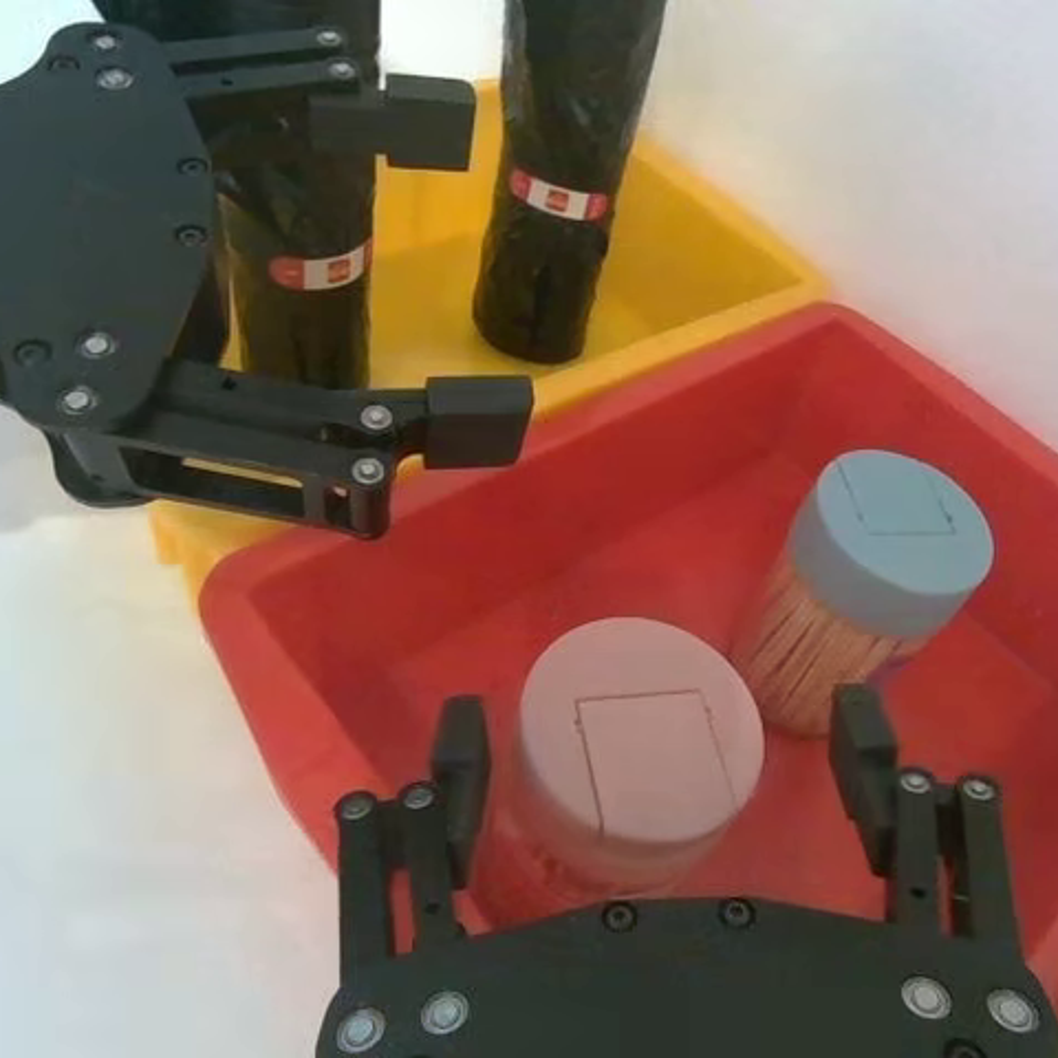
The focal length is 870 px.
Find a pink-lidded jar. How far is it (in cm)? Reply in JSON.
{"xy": [638, 728], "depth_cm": 16.4}
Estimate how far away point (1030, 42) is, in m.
0.264
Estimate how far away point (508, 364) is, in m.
0.343
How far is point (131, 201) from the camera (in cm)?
13.4
